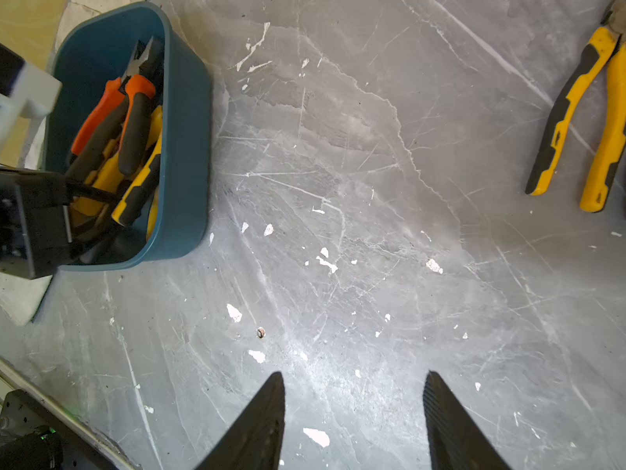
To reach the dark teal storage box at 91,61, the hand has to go left.
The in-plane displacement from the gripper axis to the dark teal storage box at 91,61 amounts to 28.7 cm to the left and 11.9 cm up.
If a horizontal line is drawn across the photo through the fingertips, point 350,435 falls below it.
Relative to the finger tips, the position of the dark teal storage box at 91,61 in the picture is higher.
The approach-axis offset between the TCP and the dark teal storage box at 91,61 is 27.7 cm.
